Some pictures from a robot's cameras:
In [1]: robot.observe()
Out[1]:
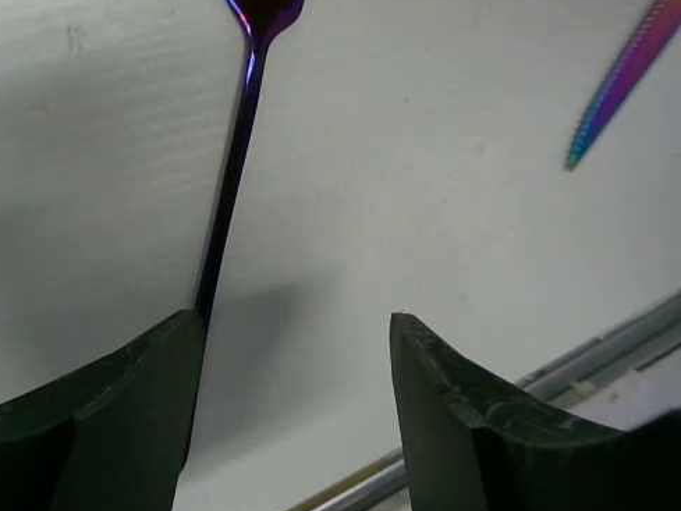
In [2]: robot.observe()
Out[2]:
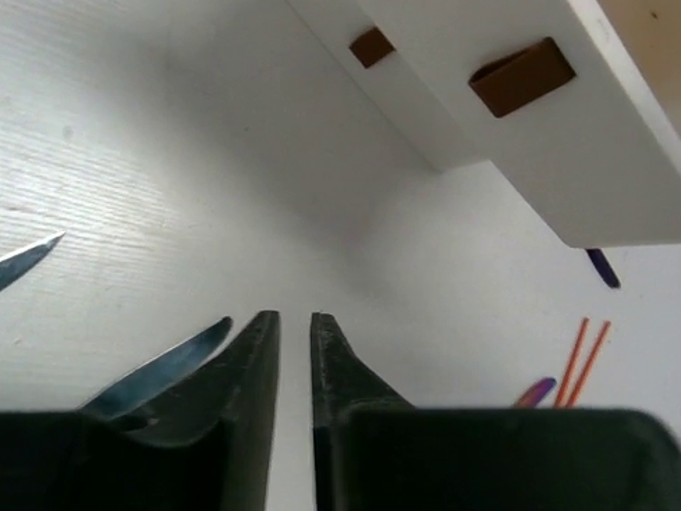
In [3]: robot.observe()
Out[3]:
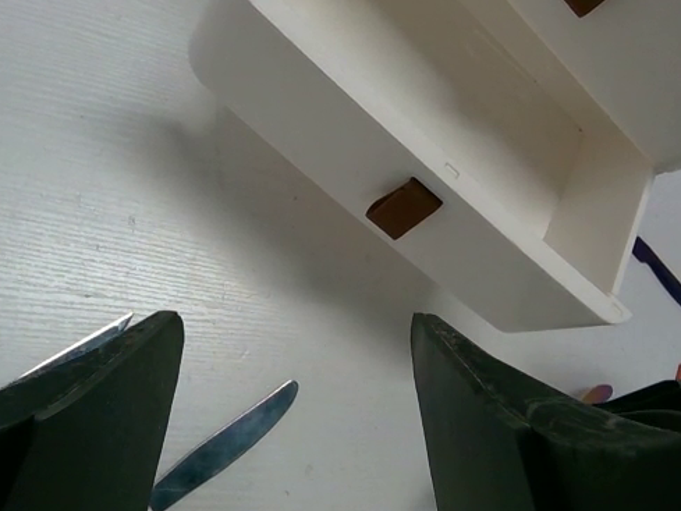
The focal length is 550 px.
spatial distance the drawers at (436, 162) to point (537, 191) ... 6 inches.
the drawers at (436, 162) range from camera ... 10 inches.
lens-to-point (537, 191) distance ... 15 inches.
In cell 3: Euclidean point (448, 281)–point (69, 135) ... 9 inches.
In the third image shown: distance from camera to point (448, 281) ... 13 inches.
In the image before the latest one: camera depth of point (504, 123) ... 10 inches.
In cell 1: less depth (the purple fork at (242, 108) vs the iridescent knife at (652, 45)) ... The purple fork.
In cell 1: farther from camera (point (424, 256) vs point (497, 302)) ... Point (497, 302).
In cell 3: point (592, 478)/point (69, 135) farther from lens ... Point (69, 135).
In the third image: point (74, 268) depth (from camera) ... 12 inches.
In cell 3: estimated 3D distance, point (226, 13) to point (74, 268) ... 6 inches.
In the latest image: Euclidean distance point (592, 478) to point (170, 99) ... 14 inches.
